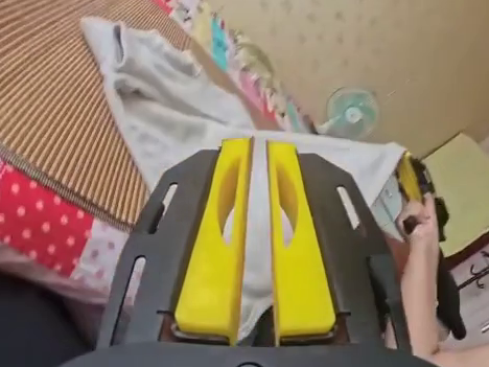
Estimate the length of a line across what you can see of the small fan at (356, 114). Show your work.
Physical span: about 38.0 cm
Endpoints: (327, 109), (379, 118)
Span in the image = sqrt((379 - 327)^2 + (118 - 109)^2) = 53 px
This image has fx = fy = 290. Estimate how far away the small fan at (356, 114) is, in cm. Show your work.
Distance from the camera = focal length * physical span / span in the image = 290 * 38.0 / 53 = 207.9 cm
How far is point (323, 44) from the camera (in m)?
2.03
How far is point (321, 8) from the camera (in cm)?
187.5
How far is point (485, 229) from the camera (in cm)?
208.4
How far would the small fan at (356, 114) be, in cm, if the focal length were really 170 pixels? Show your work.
Distance from the camera = focal length * physical span / span in the image = 170 * 38.0 / 53 = 121.9 cm
